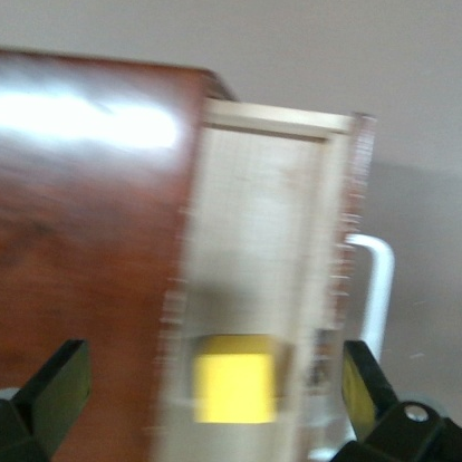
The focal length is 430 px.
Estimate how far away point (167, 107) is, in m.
0.27
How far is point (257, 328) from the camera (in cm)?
32.8
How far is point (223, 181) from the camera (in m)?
0.33
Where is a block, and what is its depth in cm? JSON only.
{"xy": [236, 377], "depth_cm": 29.2}
